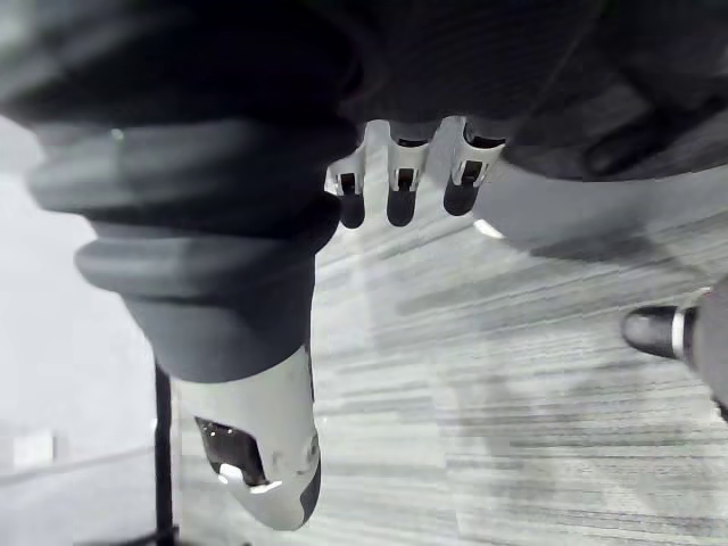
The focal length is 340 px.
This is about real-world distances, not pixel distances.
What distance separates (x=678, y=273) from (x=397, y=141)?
52.6 centimetres

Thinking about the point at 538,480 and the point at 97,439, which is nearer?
the point at 538,480

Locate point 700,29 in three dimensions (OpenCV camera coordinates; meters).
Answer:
(0.118, -0.087, 0.112)

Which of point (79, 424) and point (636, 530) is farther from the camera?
point (79, 424)

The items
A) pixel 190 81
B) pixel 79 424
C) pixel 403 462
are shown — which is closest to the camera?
pixel 190 81

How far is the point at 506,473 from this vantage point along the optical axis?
0.53 metres

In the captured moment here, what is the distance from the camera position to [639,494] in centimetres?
44.8

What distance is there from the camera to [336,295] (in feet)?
2.50

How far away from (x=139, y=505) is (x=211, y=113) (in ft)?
4.54

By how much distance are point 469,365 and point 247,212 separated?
0.59m

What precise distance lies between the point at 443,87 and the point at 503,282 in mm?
545

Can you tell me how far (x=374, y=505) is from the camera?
65.8cm

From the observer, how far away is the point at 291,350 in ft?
0.22

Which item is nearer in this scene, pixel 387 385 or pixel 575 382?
pixel 575 382

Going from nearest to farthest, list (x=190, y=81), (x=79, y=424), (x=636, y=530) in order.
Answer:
(x=190, y=81) < (x=636, y=530) < (x=79, y=424)

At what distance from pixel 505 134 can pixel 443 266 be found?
54.4cm

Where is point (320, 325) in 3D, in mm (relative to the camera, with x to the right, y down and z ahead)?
(-79, 92, 782)

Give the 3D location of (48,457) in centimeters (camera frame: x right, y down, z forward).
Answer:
(-83.9, 47.2, 92.4)

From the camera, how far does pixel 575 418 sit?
1.623 feet

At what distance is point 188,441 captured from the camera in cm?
103.5

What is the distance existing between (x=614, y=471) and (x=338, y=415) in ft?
1.54

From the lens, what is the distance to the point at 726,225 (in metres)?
0.42

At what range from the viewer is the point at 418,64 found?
68mm
